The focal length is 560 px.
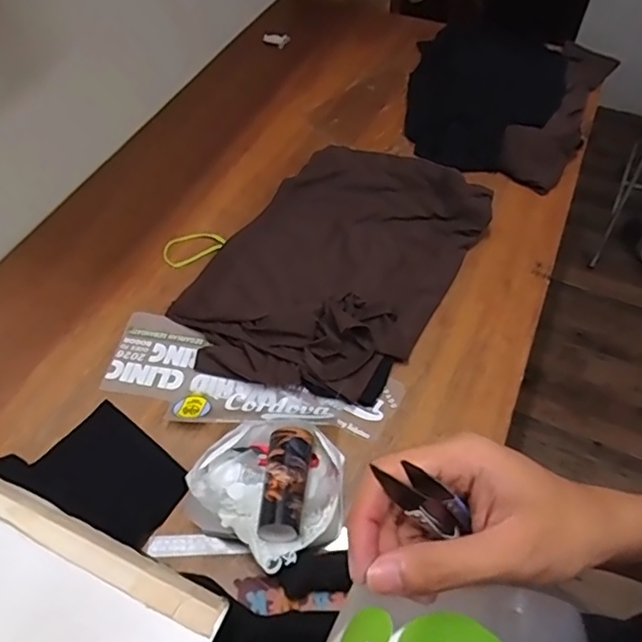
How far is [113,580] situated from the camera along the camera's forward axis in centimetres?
53.5

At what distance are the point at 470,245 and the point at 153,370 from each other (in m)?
0.592

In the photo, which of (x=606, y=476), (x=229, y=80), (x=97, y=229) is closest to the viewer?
(x=97, y=229)

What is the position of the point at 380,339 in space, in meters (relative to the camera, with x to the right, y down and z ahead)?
(0.090, 0.028, 0.853)

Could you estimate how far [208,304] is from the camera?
0.918 m

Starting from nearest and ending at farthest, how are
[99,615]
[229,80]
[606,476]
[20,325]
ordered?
[99,615]
[20,325]
[229,80]
[606,476]

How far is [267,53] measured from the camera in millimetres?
1412

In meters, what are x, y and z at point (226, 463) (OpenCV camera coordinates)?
(-0.128, 0.194, 0.763)

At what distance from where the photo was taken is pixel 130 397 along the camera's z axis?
2.754 feet

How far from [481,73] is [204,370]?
0.862 m

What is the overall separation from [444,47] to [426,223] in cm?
47.0

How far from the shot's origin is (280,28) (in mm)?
1452

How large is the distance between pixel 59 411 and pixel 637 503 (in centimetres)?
77.9

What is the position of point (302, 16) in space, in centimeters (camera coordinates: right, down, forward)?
(-4.8, -79.7, 146.9)

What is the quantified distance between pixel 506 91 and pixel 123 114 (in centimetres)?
82.6

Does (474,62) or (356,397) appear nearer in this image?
(356,397)

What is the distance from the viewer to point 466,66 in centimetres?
120.9

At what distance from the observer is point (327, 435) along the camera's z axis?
0.771 meters

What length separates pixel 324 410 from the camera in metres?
0.808

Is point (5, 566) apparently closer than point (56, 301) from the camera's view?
Yes

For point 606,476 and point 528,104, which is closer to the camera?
point 528,104

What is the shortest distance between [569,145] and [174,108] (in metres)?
0.894

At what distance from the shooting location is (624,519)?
26.8cm
